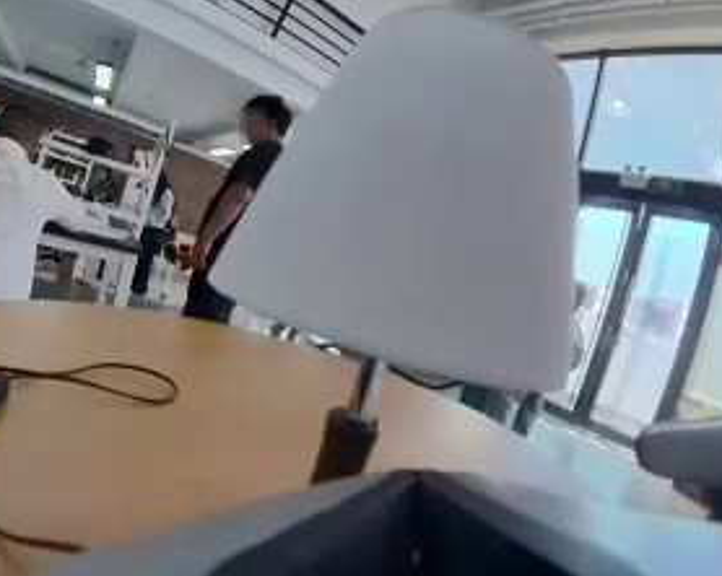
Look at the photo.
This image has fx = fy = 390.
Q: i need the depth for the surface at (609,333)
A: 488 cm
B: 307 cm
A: B
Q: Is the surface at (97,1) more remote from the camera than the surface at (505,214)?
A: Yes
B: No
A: A
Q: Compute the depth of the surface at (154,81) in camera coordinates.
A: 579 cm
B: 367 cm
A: B
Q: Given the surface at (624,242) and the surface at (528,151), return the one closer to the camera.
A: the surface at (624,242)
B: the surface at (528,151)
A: B
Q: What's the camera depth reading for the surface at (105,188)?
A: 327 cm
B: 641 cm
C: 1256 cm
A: A
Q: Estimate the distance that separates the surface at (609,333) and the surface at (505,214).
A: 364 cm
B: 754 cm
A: A
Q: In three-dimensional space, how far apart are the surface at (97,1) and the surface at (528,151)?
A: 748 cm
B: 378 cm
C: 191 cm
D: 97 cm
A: B
